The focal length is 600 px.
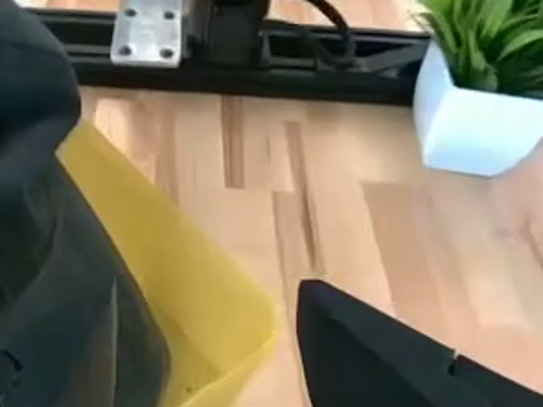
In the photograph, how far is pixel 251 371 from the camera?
236 mm

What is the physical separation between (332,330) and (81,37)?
41.2 cm

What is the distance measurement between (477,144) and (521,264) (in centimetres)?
7.9

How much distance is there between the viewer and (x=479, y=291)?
1.164ft

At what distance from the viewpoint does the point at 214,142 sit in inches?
15.87

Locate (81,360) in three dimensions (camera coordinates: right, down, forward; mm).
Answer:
(-23, 19, 70)

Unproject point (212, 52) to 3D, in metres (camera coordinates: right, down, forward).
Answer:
(-0.043, -0.108, 0.426)

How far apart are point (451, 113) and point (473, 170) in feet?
0.178

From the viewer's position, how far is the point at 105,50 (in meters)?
0.436

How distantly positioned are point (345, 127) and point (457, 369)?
36.9 centimetres

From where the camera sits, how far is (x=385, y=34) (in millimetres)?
491

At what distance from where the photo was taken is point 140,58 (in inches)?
16.48

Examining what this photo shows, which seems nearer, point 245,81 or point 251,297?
point 251,297

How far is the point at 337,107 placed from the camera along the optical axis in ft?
1.483

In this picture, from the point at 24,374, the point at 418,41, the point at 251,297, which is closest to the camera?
the point at 24,374

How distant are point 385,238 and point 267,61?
0.520 ft

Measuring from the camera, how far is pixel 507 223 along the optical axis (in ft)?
1.306

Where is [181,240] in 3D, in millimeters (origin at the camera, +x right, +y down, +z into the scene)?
(-43, 17, 277)

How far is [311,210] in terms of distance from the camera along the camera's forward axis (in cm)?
37.5

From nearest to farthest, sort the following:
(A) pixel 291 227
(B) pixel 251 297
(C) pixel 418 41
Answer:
(B) pixel 251 297, (A) pixel 291 227, (C) pixel 418 41

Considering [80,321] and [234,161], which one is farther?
[234,161]

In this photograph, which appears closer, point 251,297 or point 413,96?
point 251,297

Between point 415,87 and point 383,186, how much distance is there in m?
0.097
